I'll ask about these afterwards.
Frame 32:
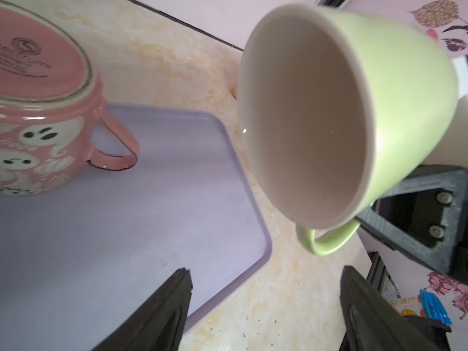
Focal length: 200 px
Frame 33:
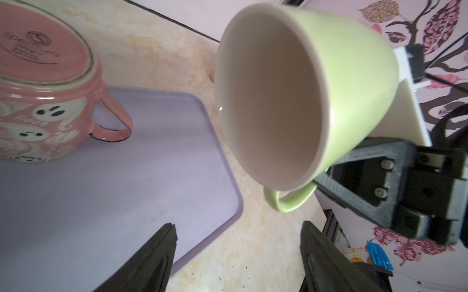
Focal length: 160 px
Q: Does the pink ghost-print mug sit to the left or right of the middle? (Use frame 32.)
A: Left.
